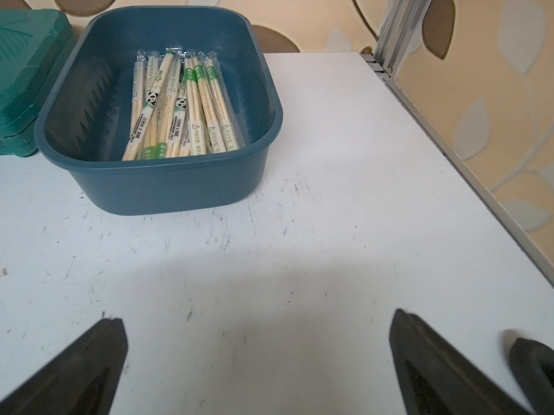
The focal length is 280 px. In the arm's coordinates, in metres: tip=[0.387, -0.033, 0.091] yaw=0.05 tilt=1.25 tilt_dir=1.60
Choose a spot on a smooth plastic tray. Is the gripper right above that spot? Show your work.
Smooth plastic tray: pixel (83, 125)
Where the gripper would land: (245, 388)
Error right in the image ≈ -0.142 m
Error up in the image ≈ 0.163 m
Image right, in the arm's axes = (cos(yaw), sin(yaw)) = (cos(0.05), sin(0.05)) = (0.999, 0.050)
Image up, in the arm's axes = (-sin(yaw), cos(yaw)) = (-0.050, 0.999)
Move = error right × image right + error up × image up = -0.142 × (0.999, 0.050) + 0.163 × (-0.050, 0.999) = (-0.150, 0.156) m
Goal = tip + move = (0.387, -0.033) + (-0.150, 0.156) = (0.237, 0.123) m
Length of the move = √((-0.150)² + 0.156²) = 0.216 m
Lined up (within 0.02 m)? 0.216 ≥ 0.02, so no
